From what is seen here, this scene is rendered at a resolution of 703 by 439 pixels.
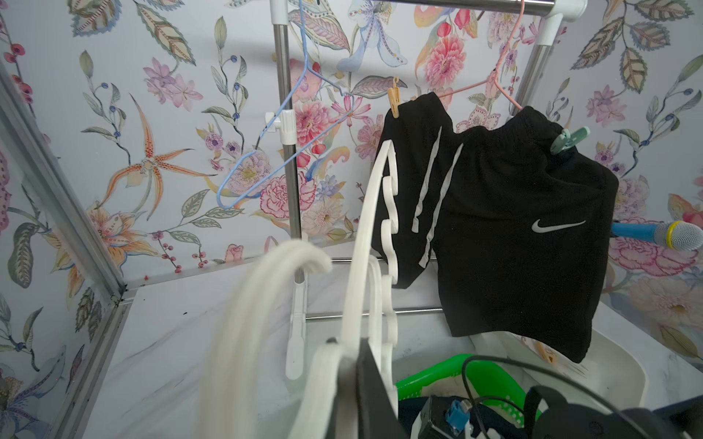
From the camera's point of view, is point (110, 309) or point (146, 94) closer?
point (146, 94)

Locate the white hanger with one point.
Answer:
(373, 213)

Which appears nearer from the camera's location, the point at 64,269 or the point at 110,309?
the point at 64,269

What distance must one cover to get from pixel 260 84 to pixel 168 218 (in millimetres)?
371

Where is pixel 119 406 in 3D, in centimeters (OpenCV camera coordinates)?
(-37.4, 29.6, 40.3)

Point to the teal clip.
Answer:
(569, 141)

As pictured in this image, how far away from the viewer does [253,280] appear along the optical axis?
6.4cm

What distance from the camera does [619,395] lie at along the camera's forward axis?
438mm

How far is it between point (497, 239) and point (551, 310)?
13.9cm

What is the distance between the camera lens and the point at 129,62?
0.439 metres

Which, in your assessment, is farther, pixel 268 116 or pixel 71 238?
pixel 71 238

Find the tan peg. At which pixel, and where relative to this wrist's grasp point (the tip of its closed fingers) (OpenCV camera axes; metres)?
(395, 100), offset (0.101, -0.276, 0.427)

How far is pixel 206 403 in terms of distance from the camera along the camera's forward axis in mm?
57

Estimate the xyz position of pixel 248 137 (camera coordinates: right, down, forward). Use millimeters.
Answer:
(-232, -168, 578)

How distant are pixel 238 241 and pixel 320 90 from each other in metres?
0.435

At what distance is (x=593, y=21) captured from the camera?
2.077 ft

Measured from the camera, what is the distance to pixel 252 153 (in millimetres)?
589

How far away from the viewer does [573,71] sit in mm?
684

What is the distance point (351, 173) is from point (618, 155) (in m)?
0.682

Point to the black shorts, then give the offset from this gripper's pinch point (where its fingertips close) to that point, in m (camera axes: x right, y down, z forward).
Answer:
[513, 235], offset (0.277, -0.017, 0.316)

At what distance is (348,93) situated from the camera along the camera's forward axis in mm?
617
